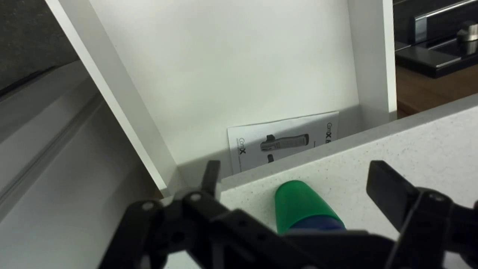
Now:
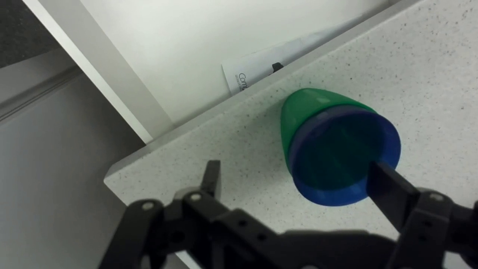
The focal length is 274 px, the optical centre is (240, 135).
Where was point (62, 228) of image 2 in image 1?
[83, 256]
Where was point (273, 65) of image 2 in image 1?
[267, 135]
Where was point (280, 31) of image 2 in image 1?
[277, 112]
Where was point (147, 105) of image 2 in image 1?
[162, 154]
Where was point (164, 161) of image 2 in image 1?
hidden
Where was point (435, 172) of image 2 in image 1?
hidden
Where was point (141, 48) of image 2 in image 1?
[164, 106]
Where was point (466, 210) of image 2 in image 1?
on the gripper
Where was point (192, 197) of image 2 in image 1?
on the gripper
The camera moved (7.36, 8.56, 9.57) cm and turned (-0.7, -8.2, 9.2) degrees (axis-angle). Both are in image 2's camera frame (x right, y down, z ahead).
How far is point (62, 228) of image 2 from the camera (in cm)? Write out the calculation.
In image 1: (83, 256)
Lens distortion: small
Without the rotation = (83, 256) rotated by (0.7, 8.2, -9.2) degrees = (151, 264)
Disparity in x = 151 − 62 = 89 px
Pixels from centre = 151 − 240 = -89 px
Depth = (focal length × move right − pixels from centre × move ahead) / disparity = (274 × 7.36 − (-89) × 9.57) / 89 = (2016.64 − (-851.73)) / 89 = 2868.37 / 89 = 32.2 cm
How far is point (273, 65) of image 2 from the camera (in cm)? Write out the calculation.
In image 1: (267, 135)
Lens distortion: small
Without the rotation = (267, 135) rotated by (0.7, 8.2, -9.2) degrees = (307, 124)
Disparity in y = 124 − 65 = 59 px
Pixels from centre = 124 − 135 = -11 px
Depth = (focal length × move down − pixels from centre × move ahead) / disparity = (274 × 8.56 − (-11) × 9.57) / 59 = (2345.44 − (-105.27)) / 59 = 2450.71 / 59 = 41.5 cm
